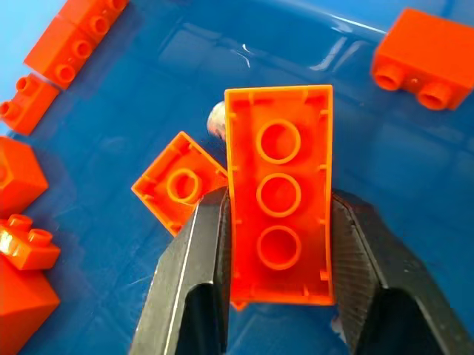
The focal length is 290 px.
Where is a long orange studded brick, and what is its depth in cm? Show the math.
Pixel: (280, 192)
Endpoints: (278, 87), (284, 302)
Size in pixels = √((284 - 278)² + (302 - 87)²) = 215 px
Real size ≈ 6.5 cm
Distance from the camera = focal length · real size / size in pixels = 290 · 6.5 / 215 = 8.8 cm
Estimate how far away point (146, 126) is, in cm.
13.5
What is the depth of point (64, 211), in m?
0.135
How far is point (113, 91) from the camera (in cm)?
14.6
